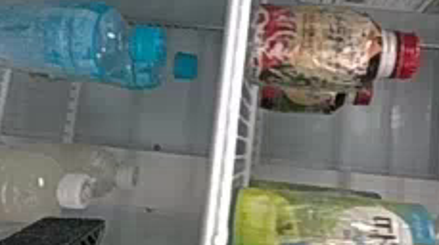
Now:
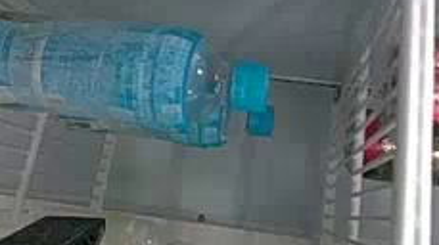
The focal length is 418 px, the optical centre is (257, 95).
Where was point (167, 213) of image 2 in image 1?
[129, 144]
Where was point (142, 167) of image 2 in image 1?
[106, 107]
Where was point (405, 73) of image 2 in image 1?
[226, 36]
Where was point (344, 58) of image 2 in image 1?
hidden
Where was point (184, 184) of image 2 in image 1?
[142, 120]
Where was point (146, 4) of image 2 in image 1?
out of view
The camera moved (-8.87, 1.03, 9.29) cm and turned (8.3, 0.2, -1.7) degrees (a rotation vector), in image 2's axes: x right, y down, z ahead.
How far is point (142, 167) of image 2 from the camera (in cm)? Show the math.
Match in image 1: (106, 107)
Lens distortion: small
With the camera's turn undone = (106, 107) rotated by (-8.3, -0.2, 1.7) degrees = (101, 164)
Disparity in x = 101 − 142 = -41 px
Pixels from centre = 101 − 257 = -156 px
Depth = (focal length × move right − pixels from centre × move ahead) / disparity = (418 × (-8.87) − (-156) × 9.29) / (-41) = (-3707.66 − (-1449.24)) / (-41) = -2258.42 / (-41) = 55.1 cm
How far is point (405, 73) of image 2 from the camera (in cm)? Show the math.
Match in image 1: (226, 36)
Lens distortion: small
With the camera's turn undone = (226, 36) rotated by (-8.3, -0.2, 1.7) degrees = (226, 96)
Disparity in x = 226 − 405 = -179 px
Pixels from centre = 226 − 257 = -31 px
Depth = (focal length × move right − pixels from centre × move ahead) / disparity = (418 × (-8.87) − (-31) × 9.29) / (-179) = (-3707.66 − (-287.99)) / (-179) = -3419.67 / (-179) = 19.1 cm
